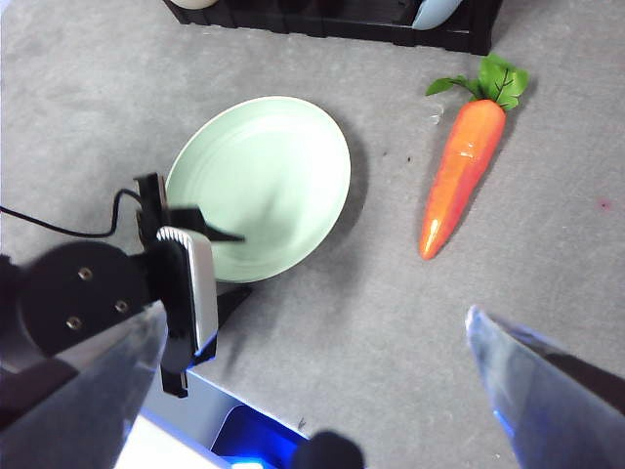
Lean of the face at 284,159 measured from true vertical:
87°
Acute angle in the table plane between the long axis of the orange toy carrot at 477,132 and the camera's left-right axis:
60°
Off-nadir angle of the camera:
29°
